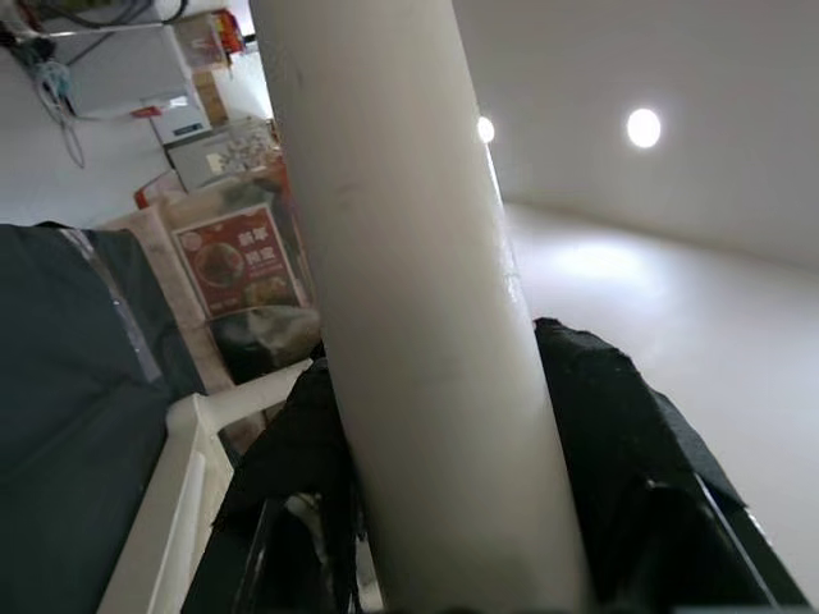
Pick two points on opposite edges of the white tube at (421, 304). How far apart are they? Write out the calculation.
Actual size ≈ 2.7 cm
Edges: (323, 327), (518, 282)
Size in pixels = √((518 - 323)² + (327 - 282)²) = 200 px
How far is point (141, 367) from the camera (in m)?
0.543
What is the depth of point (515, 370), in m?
0.064
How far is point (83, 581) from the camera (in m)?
0.308
